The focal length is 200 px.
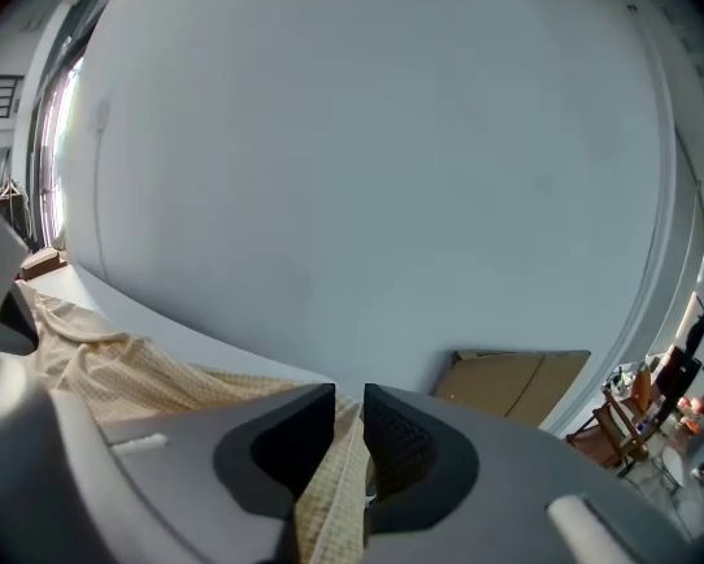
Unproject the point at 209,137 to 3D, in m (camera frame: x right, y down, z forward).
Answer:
(-0.261, -0.270, 0.269)

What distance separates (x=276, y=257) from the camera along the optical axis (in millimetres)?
341

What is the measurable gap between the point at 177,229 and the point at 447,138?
53.8 centimetres

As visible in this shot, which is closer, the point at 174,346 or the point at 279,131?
the point at 174,346

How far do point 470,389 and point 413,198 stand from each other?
451 millimetres

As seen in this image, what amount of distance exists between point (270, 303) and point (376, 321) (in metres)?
0.21

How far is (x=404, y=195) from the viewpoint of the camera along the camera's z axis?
0.981 feet

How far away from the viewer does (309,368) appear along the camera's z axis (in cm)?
40.6

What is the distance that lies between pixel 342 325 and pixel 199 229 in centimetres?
34.6

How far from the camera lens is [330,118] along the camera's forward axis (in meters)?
0.26

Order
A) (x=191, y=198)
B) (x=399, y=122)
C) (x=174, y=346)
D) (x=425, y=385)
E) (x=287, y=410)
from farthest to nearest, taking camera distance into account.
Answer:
1. (x=425, y=385)
2. (x=191, y=198)
3. (x=399, y=122)
4. (x=174, y=346)
5. (x=287, y=410)

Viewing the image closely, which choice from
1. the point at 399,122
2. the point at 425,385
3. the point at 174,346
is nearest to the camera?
the point at 174,346

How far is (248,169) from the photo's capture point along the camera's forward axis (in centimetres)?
29.1

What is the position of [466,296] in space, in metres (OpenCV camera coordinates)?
(0.226, 0.028, 0.351)

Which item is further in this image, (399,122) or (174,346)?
(399,122)

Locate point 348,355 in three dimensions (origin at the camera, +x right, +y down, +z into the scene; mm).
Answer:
(-7, 156, 399)

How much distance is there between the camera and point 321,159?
285 mm

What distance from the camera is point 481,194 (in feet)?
0.95

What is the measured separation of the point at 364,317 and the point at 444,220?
0.752 ft

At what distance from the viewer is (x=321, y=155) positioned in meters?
0.28

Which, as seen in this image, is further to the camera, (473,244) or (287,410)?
(473,244)

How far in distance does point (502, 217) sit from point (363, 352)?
38.0 centimetres

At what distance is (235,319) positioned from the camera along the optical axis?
1.255 feet
